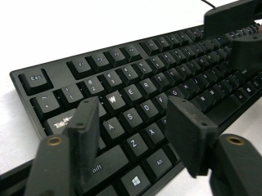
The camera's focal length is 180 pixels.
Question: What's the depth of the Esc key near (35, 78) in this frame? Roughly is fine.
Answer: 13 centimeters

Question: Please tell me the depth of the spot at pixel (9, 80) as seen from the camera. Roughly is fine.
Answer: 14 centimeters

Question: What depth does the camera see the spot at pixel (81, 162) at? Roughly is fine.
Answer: 7 centimeters

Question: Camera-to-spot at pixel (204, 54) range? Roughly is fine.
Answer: 23 centimeters

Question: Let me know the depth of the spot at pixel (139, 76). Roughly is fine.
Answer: 17 centimeters

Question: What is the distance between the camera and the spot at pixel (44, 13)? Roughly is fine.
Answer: 19 centimeters

